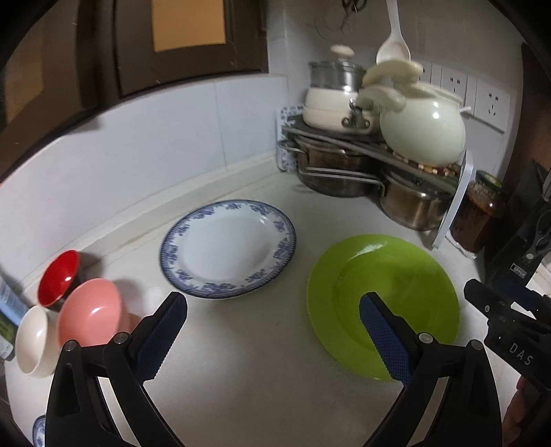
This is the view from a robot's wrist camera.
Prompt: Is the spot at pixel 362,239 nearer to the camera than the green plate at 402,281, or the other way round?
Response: The green plate at 402,281.

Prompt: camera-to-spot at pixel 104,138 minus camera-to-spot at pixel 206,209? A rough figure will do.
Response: Approximately -15 cm.

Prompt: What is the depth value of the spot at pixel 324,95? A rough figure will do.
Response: Approximately 32 cm.

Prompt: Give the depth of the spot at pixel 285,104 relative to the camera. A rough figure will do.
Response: Approximately 43 cm.

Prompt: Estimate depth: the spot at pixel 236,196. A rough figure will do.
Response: Approximately 44 cm.

